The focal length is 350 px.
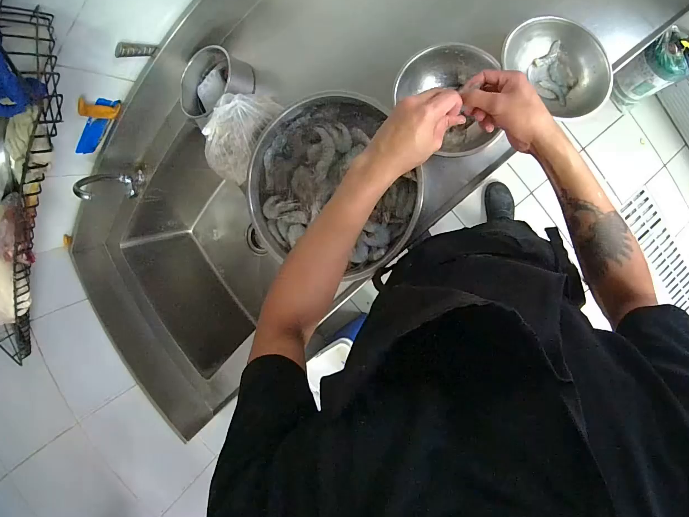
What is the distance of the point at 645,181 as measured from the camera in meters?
1.022

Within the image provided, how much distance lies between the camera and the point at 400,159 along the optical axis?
0.359 meters

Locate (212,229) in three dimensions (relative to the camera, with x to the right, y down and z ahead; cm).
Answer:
(-49.8, -9.9, 121.2)

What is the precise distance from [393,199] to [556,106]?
35.0 centimetres

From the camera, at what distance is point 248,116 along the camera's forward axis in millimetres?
586

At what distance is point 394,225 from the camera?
1.798 feet

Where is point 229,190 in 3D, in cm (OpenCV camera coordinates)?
(-42.5, -23.4, 117.7)

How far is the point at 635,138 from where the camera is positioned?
0.986 meters

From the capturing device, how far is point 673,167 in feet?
3.115

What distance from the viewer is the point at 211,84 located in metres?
0.652

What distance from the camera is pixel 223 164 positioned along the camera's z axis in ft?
2.065

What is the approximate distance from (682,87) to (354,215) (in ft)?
4.616

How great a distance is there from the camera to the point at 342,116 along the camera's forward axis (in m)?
0.543

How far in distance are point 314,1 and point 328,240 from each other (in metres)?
0.609

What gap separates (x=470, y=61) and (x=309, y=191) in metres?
0.361

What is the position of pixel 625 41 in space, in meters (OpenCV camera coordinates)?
(0.503, -0.426, 0.388)
